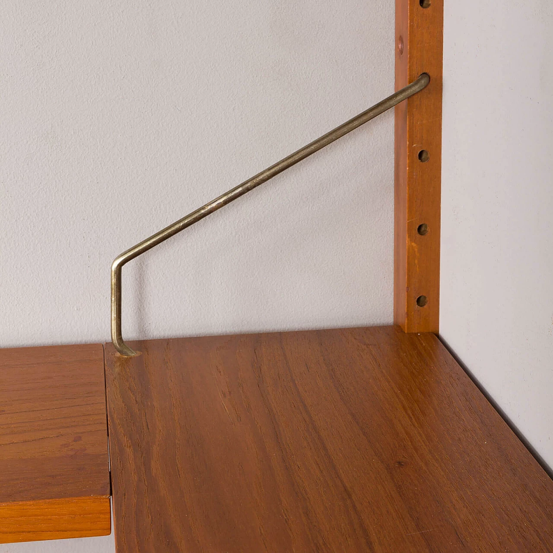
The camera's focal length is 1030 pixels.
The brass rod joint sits 66.8cm from the camera.
